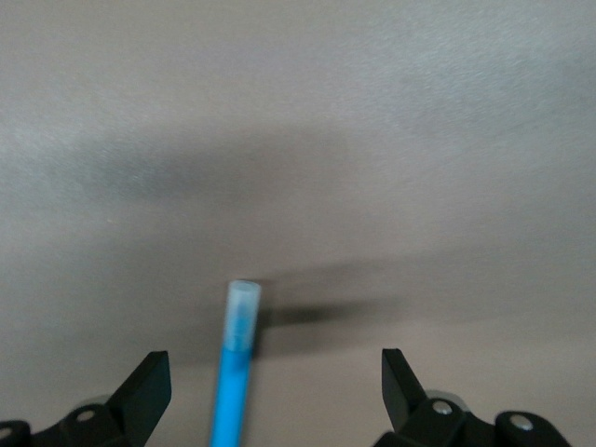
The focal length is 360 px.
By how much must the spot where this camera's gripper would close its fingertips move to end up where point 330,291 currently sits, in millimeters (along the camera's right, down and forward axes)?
(27, -24, 28)

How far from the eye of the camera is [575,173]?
0.568ft

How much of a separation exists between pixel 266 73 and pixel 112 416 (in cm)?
14.5

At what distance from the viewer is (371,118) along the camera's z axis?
0.17m

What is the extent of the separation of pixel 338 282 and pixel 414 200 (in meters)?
0.06

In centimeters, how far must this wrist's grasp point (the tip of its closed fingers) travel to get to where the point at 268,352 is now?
4.1

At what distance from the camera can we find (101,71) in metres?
0.17

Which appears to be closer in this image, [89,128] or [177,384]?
[89,128]

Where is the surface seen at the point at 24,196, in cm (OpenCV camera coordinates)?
(-14.1, -1.4, 18.2)

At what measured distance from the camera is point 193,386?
0.688 ft

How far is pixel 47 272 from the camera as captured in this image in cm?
19.3

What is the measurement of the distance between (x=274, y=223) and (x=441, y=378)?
131 mm

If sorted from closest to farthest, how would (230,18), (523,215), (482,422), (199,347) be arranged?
1. (482,422)
2. (230,18)
3. (523,215)
4. (199,347)

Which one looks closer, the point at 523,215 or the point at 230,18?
the point at 230,18

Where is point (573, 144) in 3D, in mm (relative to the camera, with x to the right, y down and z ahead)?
(130, -38, 170)

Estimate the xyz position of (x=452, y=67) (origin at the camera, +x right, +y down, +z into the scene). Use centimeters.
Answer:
(6.9, -7.1, 16.2)

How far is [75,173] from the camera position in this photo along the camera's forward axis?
7.03 inches

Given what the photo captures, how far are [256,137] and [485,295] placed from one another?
5.69 inches

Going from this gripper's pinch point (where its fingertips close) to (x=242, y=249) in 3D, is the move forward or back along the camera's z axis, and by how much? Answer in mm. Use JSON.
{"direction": "forward", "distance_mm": 23}

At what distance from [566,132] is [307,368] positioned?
7.01 inches

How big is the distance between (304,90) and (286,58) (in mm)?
16

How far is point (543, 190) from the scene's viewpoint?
0.17 m

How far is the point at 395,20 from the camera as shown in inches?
6.21

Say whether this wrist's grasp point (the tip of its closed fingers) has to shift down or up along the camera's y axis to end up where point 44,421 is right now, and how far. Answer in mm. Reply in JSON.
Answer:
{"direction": "down", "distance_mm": 60}

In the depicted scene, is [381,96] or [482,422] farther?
[381,96]

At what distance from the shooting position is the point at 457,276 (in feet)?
0.62

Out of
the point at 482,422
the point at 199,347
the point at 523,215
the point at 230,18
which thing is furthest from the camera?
the point at 199,347
